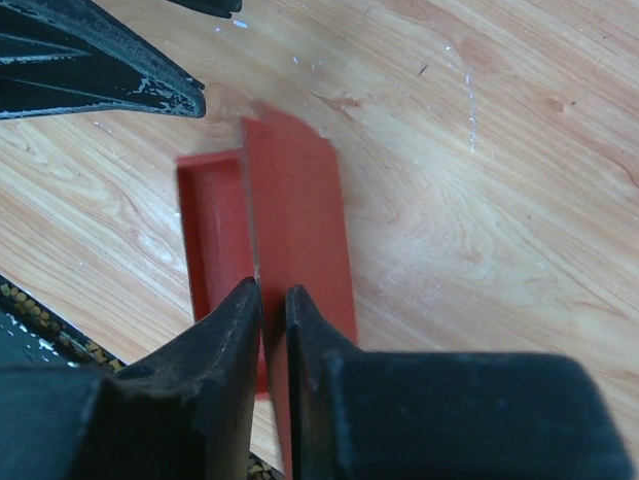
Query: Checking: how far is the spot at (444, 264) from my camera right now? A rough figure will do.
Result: 25 cm
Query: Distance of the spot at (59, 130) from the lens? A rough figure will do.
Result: 26 cm
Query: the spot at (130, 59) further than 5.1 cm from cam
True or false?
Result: true
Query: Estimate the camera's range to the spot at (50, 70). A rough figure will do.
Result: 13 cm
